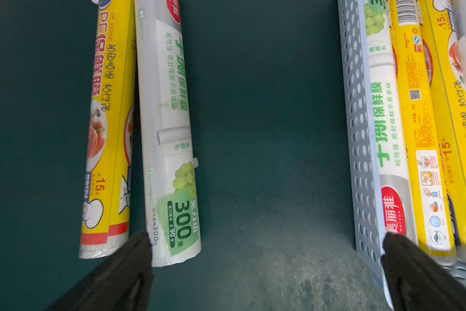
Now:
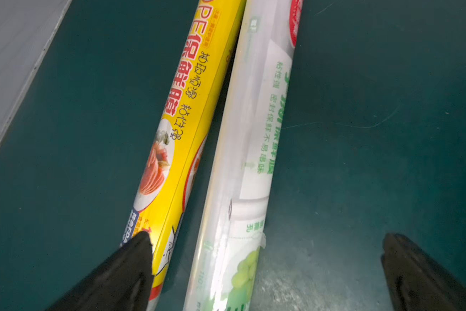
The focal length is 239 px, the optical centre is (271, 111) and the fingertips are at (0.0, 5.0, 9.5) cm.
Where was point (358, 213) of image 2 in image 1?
[260, 120]
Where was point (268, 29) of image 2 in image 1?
[152, 13]
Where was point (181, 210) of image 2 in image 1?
[127, 164]
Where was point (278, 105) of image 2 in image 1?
[176, 62]
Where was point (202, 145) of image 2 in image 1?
[130, 112]
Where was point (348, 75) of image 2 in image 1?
[228, 34]
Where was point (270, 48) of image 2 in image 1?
[158, 25]
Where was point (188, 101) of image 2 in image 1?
[108, 81]
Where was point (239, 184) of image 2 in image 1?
[159, 120]
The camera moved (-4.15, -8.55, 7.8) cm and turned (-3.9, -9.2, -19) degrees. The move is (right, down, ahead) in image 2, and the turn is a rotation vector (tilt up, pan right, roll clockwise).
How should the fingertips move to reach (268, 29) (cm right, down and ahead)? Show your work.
In image 1: (152, 13)
Lens distortion: small, but non-square pixels can throw off triangulation
Estimated depth ≈ 18.3 cm
Right of the camera ≈ -0.2 cm
Down from the camera ≈ -5.9 cm
From the fingertips = (right, down, depth) − fingertips = (-0.2, -5.9, 18.3) − (0.0, 5.0, 9.5) = (-0.2, -10.9, 8.8) cm
Between the fingers? no
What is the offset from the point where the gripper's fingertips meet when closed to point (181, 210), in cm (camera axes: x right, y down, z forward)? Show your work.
In image 1: (127, 164)
Lens distortion: small
Without the rotation = (127, 164) rotated by (3.9, 9.2, 19) degrees = (169, 105)
Disparity in y = 105 − 210 = -105 px
Pixels from centre = 105 − 111 = -6 px
Depth = (focal length × move down − pixels from centre × move ahead) / disparity = (239 × (-8.55) − (-6) × 7.8) / (-105) = (-2043.45 − (-46.8)) / (-105) = -1996.65 / (-105) = 19.0 cm
Right of the camera ≈ -7.1 cm
Down from the camera ≈ 7.3 cm
From the fingertips = (right, down, depth) − fingertips = (-7.1, 7.3, 19.0) − (0.0, 5.0, 9.5) = (-7.1, 2.3, 9.5) cm
Between the fingers? no
